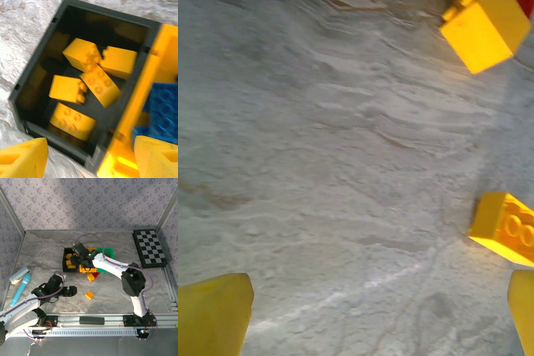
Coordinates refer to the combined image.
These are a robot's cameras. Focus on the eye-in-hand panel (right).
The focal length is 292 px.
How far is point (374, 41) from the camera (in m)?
0.165
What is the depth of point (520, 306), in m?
0.086
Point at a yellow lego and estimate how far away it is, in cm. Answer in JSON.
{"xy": [508, 230], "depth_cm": 17.6}
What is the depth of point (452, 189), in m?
0.185
